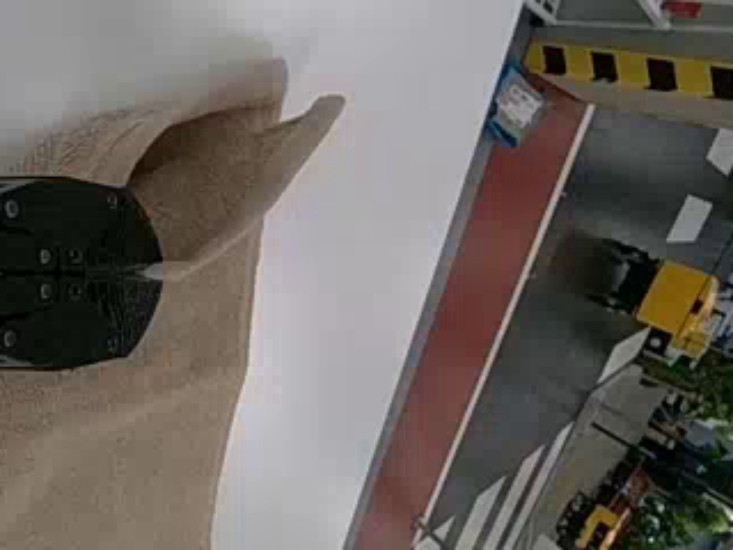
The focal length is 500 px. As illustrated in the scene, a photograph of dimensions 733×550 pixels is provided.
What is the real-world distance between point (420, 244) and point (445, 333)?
7.131 ft

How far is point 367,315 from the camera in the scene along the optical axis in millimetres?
445

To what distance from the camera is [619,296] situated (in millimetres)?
4498

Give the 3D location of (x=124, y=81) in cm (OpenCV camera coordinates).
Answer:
(-11.5, -9.2, 22.5)

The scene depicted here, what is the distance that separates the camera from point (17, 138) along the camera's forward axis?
0.203 metres

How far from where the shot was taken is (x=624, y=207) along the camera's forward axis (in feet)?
13.408

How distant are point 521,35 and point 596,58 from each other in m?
0.288

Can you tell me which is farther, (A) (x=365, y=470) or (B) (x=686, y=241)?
(B) (x=686, y=241)

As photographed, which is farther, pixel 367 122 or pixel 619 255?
pixel 619 255

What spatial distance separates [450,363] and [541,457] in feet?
12.288

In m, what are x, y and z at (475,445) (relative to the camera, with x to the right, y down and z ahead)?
(0.803, 1.274, 3.770)

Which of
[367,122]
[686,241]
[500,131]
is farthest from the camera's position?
[686,241]

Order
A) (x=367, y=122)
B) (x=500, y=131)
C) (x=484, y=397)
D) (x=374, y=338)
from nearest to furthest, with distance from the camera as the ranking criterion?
1. (x=367, y=122)
2. (x=374, y=338)
3. (x=500, y=131)
4. (x=484, y=397)

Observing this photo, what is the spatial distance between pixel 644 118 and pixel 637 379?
589.5 cm

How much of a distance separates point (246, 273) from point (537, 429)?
5320 mm

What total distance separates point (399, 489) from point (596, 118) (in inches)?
96.68

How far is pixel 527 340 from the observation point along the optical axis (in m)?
3.641

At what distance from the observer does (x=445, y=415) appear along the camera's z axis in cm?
307.0

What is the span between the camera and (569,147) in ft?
9.077

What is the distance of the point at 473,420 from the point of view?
3491 mm

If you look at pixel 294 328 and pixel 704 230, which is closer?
pixel 294 328

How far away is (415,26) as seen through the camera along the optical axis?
343 mm

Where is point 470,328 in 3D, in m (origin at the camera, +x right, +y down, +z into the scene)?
(0.568, 0.297, 2.794)
